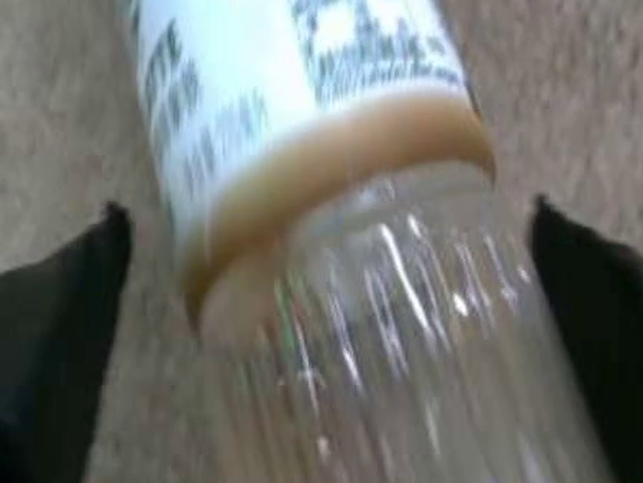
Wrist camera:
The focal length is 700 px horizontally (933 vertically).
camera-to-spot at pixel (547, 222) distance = 4.9 inches.
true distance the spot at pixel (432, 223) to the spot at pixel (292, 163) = 0.8 inches.
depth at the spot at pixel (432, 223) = 3.8 inches.
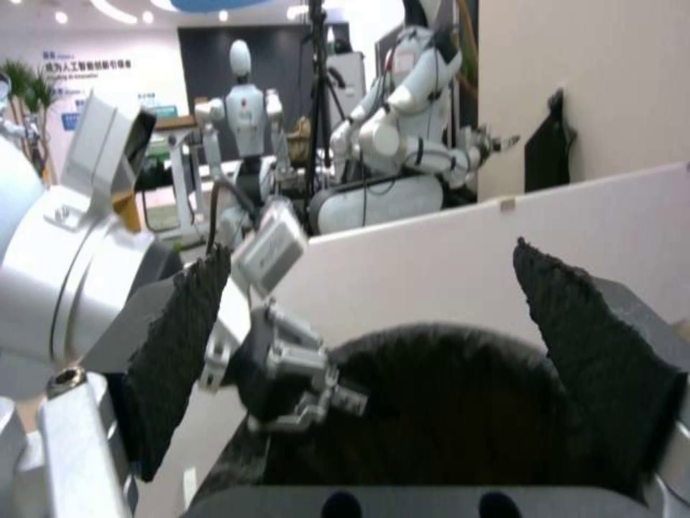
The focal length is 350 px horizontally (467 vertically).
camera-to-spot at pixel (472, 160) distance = 50.8 inches.
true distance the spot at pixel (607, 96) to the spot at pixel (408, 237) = 47.7 inches.
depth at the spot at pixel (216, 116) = 93.8 inches.
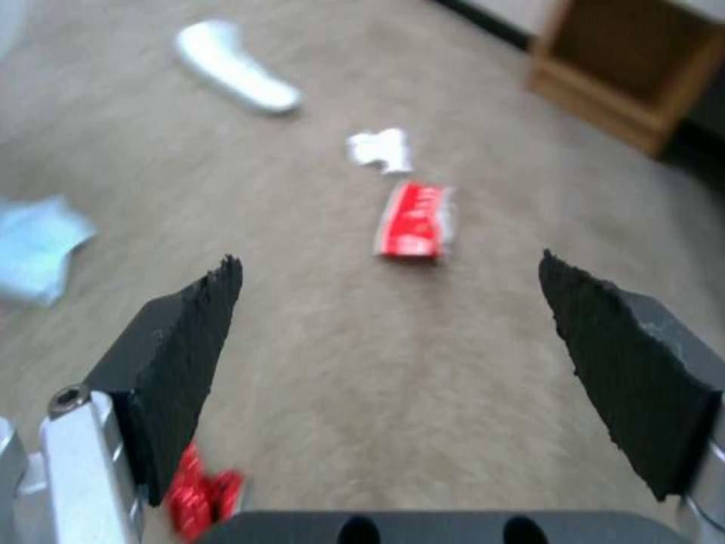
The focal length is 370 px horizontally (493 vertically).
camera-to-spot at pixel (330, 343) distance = 16.6 inches.
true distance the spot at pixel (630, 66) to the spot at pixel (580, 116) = 11.7 inches.
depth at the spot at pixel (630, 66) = 47.3 inches.
